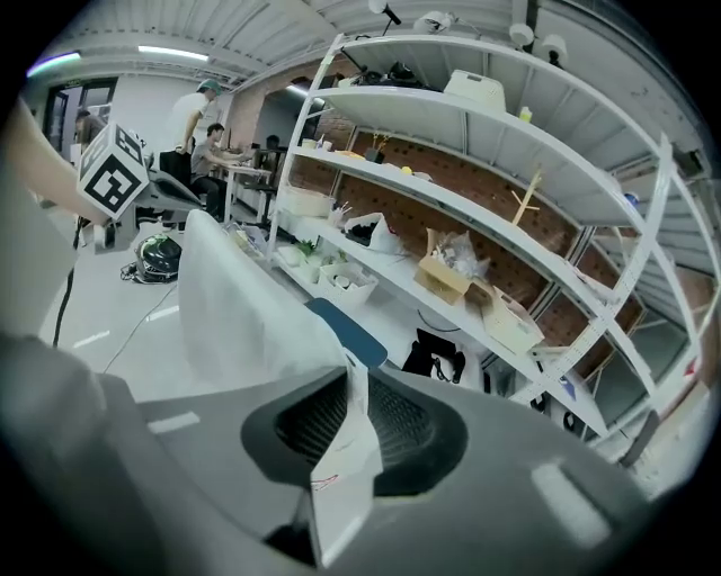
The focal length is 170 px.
Now find how far the point at (421, 221) is from the shelves at (496, 219). 0.8 m
Tell me: the point at (339, 140) or the shelves at (496, 219), which is nearer the camera? The shelves at (496, 219)
Say the depth of the cardboard box at (447, 278). 0.6 m
Is the point at (421, 221) at less than 3 m from the camera? Yes
Nearer to camera: the point at (232, 192), or the point at (423, 219)? The point at (423, 219)
